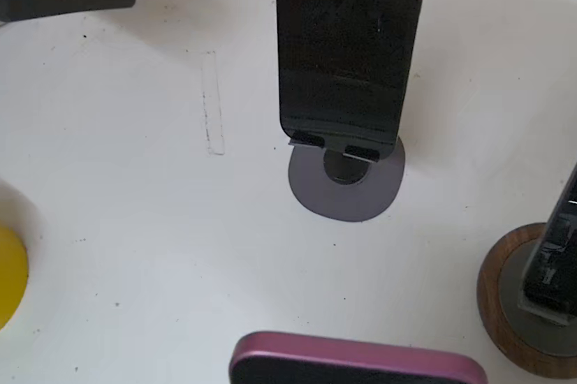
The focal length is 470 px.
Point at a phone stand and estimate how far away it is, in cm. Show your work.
Position in the image: (344, 186)
Endpoints: (290, 184), (402, 179)
Span in pixels = √((402 - 290)² + (184 - 179)²) = 112 px
True span ≈ 7.9 cm
Depth = focal length · true span / span in pixels = 470 · 7.9 / 112 = 33.2 cm
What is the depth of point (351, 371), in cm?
12.1
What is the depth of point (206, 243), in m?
0.324
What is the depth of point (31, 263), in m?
0.327
